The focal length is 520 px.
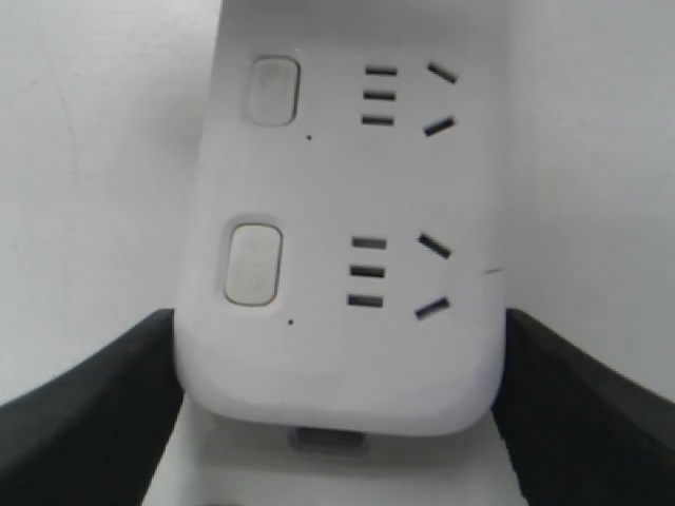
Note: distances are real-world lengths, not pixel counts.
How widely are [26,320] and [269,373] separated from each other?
8.0 centimetres

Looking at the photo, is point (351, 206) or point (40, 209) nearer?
point (351, 206)

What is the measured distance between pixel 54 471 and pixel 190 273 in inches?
1.78

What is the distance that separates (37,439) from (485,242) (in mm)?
85

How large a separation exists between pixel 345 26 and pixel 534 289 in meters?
0.084

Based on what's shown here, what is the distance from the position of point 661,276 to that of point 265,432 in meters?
0.112

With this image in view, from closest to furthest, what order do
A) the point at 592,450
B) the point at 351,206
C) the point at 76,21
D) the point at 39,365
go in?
the point at 592,450 → the point at 351,206 → the point at 39,365 → the point at 76,21

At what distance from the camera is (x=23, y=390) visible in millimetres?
136

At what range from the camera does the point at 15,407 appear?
0.076 m

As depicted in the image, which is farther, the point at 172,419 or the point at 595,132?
the point at 595,132

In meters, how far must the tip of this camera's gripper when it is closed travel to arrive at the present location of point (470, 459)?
0.042

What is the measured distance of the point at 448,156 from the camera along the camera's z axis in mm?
114

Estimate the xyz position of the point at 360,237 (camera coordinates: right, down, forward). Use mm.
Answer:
(5, 2, 108)

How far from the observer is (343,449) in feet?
0.426

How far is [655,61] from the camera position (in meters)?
0.156

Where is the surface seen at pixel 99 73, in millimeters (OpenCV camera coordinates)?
(-71, -47, 158)

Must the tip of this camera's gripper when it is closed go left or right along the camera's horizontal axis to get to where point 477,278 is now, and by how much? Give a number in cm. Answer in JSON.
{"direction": "right", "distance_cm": 2.7}

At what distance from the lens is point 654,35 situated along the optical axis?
0.158m

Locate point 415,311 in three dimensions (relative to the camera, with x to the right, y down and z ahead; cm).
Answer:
(1.6, 1.7, 10.5)

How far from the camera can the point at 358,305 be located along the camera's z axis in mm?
105

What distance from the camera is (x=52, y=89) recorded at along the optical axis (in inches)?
6.17

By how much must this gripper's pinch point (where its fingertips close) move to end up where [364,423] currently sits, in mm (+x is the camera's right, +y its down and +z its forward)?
(4, 6, -19)

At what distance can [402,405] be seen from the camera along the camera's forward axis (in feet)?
0.331

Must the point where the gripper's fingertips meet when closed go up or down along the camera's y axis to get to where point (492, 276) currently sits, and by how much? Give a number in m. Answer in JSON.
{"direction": "up", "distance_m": 0.022}

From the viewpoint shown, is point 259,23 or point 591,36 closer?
point 259,23

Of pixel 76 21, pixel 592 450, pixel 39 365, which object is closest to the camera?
pixel 592 450

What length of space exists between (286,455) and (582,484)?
0.233 ft
